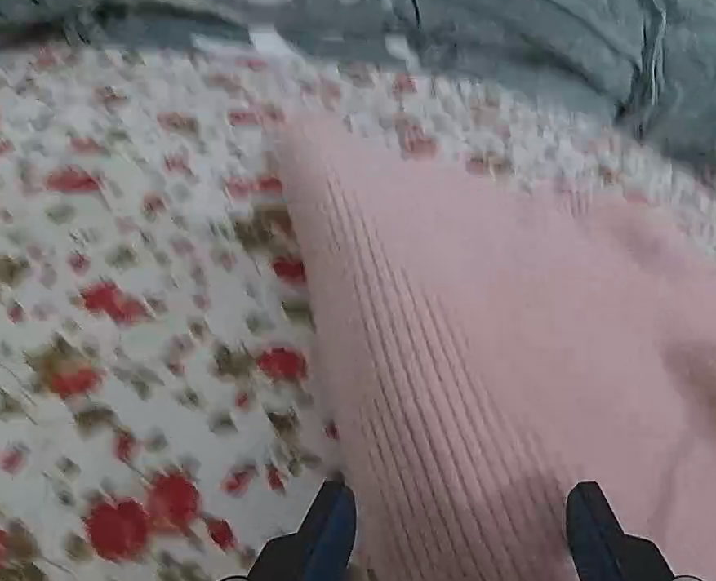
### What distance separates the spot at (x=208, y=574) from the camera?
13.5 cm

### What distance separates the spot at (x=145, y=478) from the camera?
15.2 cm

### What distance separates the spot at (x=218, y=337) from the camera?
20.4 cm

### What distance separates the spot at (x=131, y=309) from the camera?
20.4 cm

